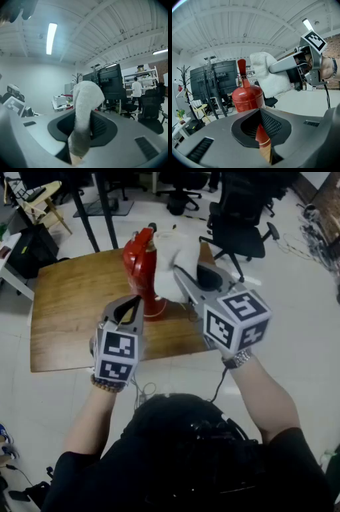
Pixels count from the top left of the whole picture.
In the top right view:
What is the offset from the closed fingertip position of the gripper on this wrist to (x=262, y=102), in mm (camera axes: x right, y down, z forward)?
(7, 21, 68)

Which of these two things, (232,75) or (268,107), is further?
(232,75)

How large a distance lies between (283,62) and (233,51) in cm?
308.2

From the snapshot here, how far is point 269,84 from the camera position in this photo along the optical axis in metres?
0.130

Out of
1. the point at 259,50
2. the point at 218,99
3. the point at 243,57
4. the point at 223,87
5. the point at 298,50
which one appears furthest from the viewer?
the point at 243,57

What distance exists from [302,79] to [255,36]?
7.668 ft

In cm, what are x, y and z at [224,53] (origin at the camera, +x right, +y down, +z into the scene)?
(-169.9, -163.5, 219.3)

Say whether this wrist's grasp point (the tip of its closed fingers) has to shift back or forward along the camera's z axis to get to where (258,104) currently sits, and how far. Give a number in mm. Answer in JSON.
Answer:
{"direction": "forward", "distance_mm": 56}

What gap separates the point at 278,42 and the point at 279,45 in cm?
26.0

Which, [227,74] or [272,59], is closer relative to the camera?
[272,59]

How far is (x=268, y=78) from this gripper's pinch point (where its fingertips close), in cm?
7.2

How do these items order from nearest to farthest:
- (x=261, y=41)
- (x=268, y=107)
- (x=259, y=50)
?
(x=268, y=107) < (x=261, y=41) < (x=259, y=50)

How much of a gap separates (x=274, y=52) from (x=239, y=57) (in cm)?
247.9

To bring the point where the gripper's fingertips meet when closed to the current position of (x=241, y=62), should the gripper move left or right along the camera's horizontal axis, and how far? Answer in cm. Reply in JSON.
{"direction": "left", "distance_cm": 5.3}

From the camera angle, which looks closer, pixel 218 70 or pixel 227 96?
pixel 218 70

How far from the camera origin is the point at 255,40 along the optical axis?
1.748m

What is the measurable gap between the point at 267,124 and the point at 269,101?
1416 mm

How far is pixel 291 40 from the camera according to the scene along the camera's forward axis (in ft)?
5.569

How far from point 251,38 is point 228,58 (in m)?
2.025

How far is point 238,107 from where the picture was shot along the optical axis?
6.14 inches

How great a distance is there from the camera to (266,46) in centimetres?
214.8

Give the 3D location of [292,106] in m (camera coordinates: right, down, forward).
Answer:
(1.270, 0.802, 1.427)

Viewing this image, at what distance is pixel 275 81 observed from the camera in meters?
0.131

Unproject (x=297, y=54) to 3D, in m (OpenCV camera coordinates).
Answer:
(0.099, -0.070, 0.085)

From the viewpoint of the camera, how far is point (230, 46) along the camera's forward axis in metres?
1.641

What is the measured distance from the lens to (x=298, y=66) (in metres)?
0.094

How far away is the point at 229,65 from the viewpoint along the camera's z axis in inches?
37.86
